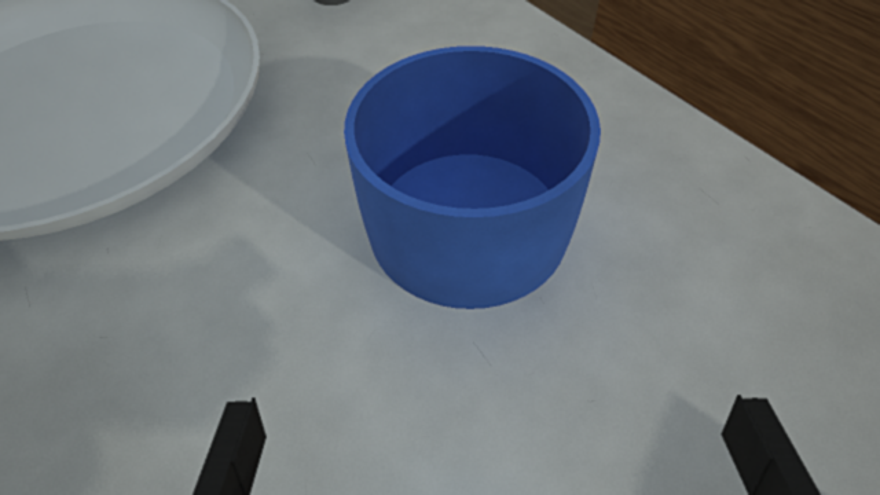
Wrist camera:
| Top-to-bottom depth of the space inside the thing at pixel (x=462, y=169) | 2.6 inches |
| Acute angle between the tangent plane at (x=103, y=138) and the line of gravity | 90 deg |
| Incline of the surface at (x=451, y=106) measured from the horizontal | 88 deg |
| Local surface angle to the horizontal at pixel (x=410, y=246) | 89 deg |
